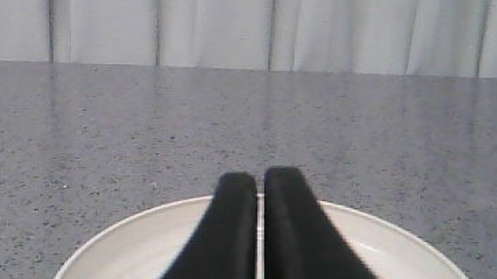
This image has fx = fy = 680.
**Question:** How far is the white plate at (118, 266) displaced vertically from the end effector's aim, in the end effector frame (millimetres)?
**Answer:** Should be 157 mm down.

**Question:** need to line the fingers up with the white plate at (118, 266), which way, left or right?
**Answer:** left

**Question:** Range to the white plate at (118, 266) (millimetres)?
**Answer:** Approximately 342 mm.

